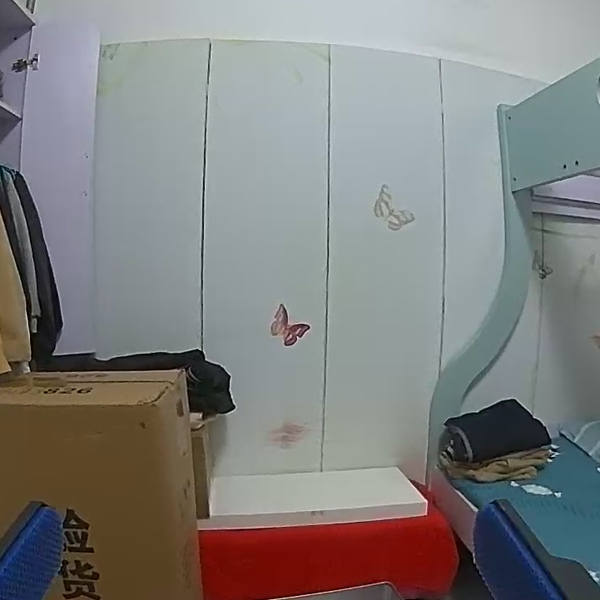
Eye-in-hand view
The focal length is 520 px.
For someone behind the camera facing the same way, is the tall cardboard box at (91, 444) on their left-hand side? Yes
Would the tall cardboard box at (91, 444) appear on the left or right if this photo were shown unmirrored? Left
